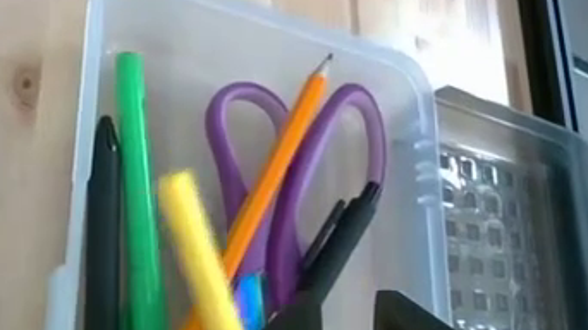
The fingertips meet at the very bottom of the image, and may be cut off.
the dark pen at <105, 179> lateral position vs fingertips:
left: 6.9 cm
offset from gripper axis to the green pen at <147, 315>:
left: 5.8 cm, down: 2.8 cm
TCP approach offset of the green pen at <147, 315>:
5.1 cm
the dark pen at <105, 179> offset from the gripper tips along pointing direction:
6.1 cm
